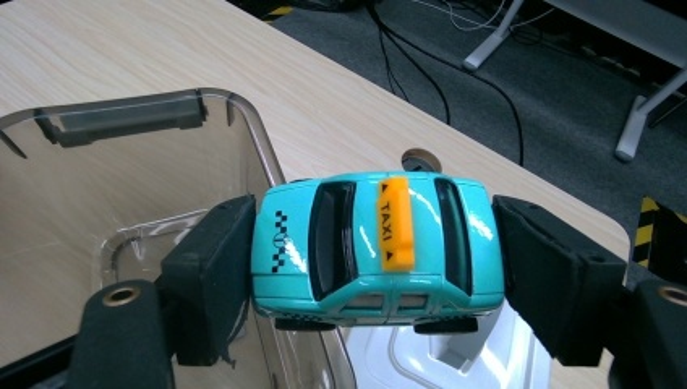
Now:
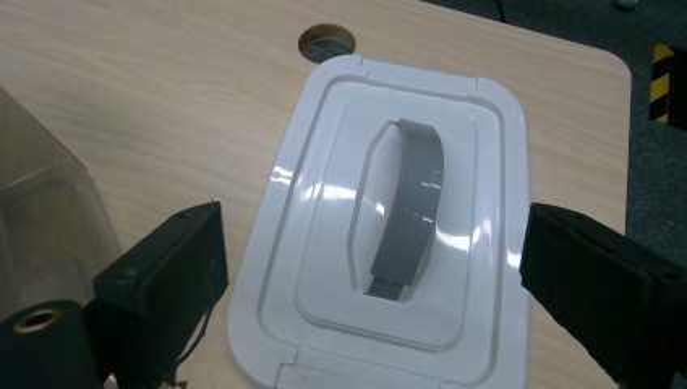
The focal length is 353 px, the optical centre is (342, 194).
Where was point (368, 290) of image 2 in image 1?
[441, 357]
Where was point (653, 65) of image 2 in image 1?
[641, 214]
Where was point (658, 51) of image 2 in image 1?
[646, 203]
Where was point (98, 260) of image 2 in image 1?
hidden
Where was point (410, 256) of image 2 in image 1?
[477, 341]
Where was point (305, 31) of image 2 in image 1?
[406, 150]
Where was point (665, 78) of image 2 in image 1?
[649, 228]
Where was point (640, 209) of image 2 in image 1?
hidden
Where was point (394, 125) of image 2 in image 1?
hidden
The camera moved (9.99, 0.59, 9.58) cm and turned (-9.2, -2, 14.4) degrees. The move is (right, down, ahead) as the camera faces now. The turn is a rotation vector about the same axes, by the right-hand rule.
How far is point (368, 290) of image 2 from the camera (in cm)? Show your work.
In image 1: (441, 357)
Lens distortion: small
Corrected for the turn = (441, 357) rotated by (9.2, 2, -14.4) degrees = (478, 265)
Parallax in x = 478 - 368 = 110 px
Pixels from centre = 478 - 342 = 136 px
Depth = (focal length × move right - pixels from centre × move ahead) / parallax = (353 × 9.99 - 136 × 9.58) / 110 = (3526.47 - 1302.88) / 110 = 2223.59 / 110 = 20.2 cm
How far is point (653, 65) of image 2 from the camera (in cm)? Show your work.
In image 1: (641, 214)
Lens distortion: small
Corrected for the turn = (641, 214) rotated by (9.2, 2, -14.4) degrees = (658, 77)
Parallax in y = 77 - 65 = 12 px
Pixels from centre = 77 - 194 = -117 px
Depth = (focal length × move down - pixels from centre × move ahead) / parallax = (353 × 0.59 - (-117) × 9.58) / 12 = (208.27 - (-1120.86)) / 12 = 1329.13 / 12 = 110.8 cm
